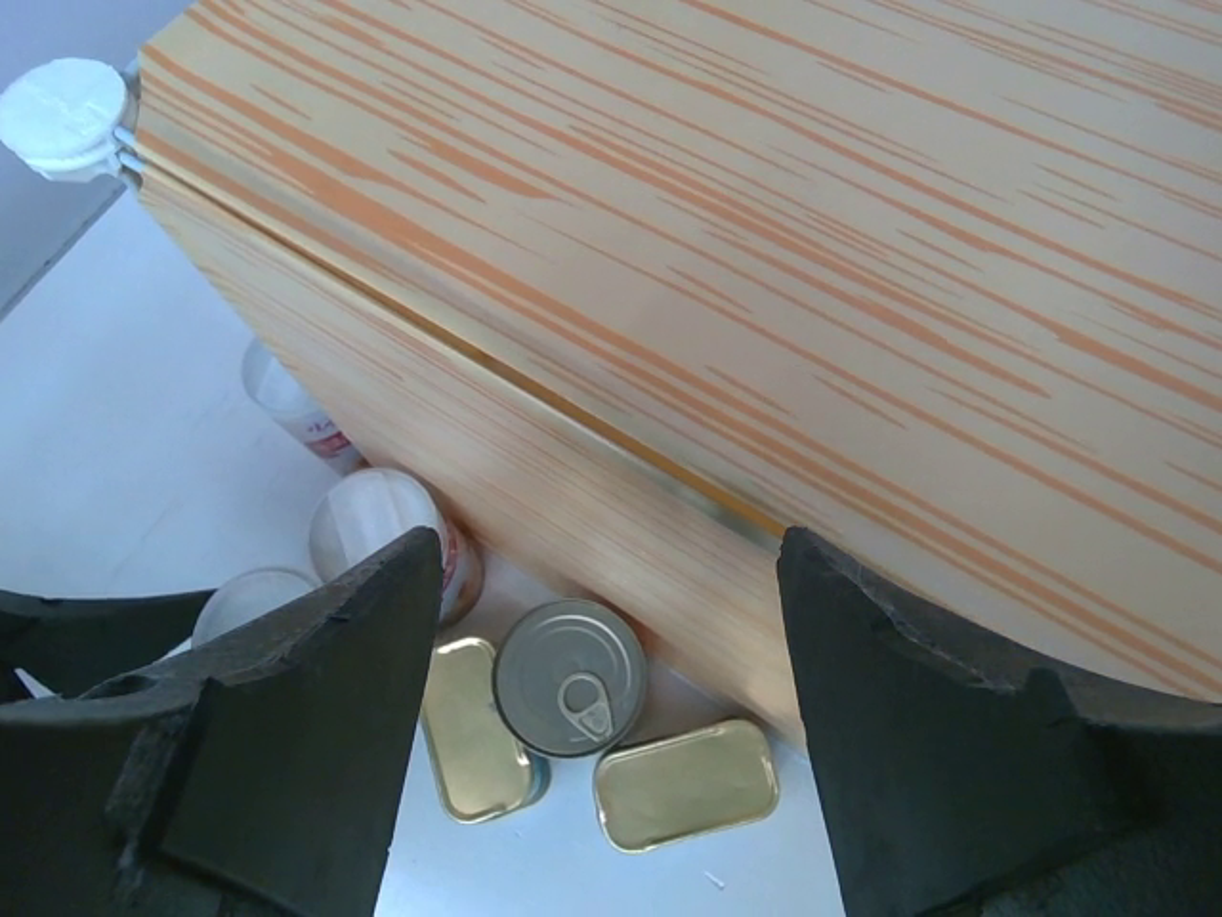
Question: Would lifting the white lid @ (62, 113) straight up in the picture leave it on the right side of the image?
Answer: no

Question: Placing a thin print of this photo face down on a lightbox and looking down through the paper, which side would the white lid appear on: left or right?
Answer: right

